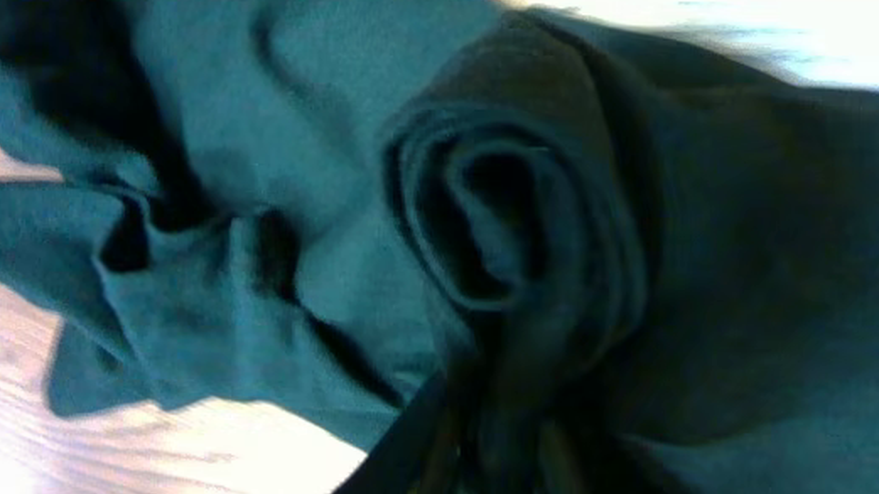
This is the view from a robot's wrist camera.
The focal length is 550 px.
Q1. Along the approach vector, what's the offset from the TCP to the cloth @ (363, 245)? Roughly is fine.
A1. 8cm

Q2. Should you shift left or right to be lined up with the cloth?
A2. Left

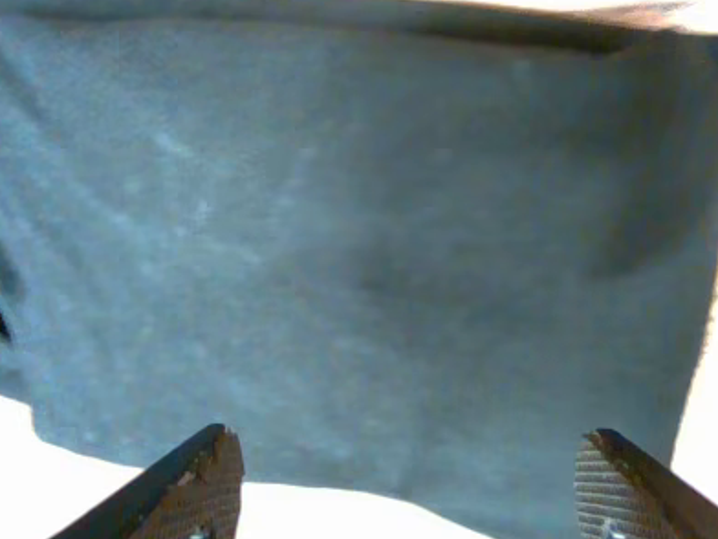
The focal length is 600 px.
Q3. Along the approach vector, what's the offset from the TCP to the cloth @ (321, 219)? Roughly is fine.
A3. 7cm

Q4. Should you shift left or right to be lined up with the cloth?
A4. Left

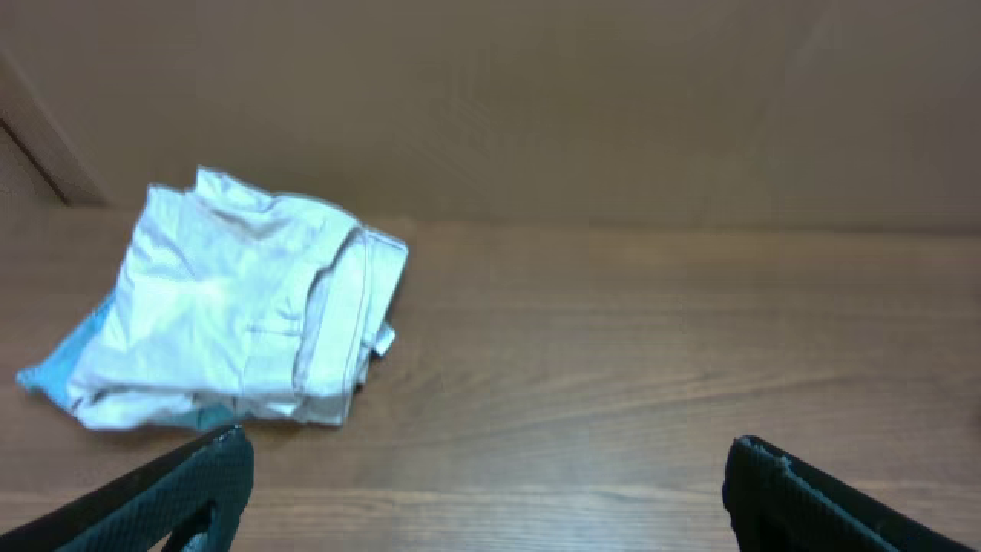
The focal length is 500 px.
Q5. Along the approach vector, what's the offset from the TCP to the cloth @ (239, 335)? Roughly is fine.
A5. 30cm

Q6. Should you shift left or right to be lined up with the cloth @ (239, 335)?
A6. Left

